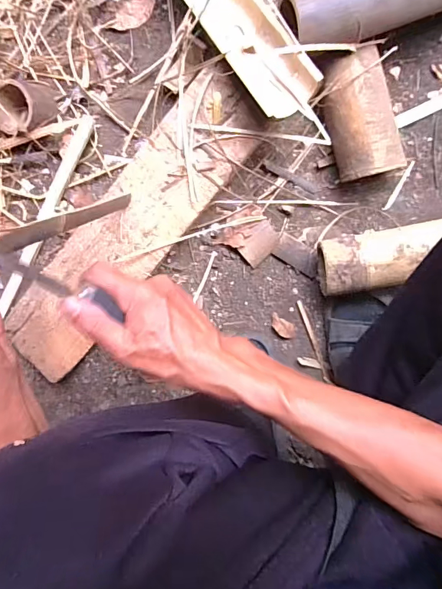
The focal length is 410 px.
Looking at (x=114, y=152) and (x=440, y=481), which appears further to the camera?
(x=114, y=152)

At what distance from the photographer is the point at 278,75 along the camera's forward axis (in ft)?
1.55

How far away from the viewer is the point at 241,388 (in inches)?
12.58

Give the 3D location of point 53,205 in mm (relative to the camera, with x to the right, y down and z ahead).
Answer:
(-247, -132, 587)

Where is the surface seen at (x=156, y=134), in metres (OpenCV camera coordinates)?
(-0.088, -0.217, 0.533)

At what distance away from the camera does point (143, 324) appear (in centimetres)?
31.6

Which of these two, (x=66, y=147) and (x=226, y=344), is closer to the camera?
(x=226, y=344)

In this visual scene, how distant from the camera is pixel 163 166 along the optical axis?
0.54 metres

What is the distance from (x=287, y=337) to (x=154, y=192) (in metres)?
0.30

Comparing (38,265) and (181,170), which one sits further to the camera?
(38,265)

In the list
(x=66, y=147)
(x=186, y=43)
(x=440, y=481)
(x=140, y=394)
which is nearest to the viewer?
(x=440, y=481)

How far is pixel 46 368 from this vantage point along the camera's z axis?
0.60 m

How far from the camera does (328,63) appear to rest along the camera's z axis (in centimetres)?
50.0

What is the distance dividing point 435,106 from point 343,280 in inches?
11.10

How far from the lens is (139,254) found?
0.56m

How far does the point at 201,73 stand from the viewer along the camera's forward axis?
1.691 feet

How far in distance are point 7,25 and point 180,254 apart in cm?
41.3

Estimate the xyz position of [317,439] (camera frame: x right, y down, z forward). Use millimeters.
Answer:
(70, 104, 315)

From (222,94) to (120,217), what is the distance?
0.21 metres

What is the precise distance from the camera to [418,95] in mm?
562

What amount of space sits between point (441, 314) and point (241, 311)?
30.8 cm

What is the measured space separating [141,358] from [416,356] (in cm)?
26.5

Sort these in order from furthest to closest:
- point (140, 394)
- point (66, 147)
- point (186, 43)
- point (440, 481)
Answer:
1. point (140, 394)
2. point (66, 147)
3. point (186, 43)
4. point (440, 481)
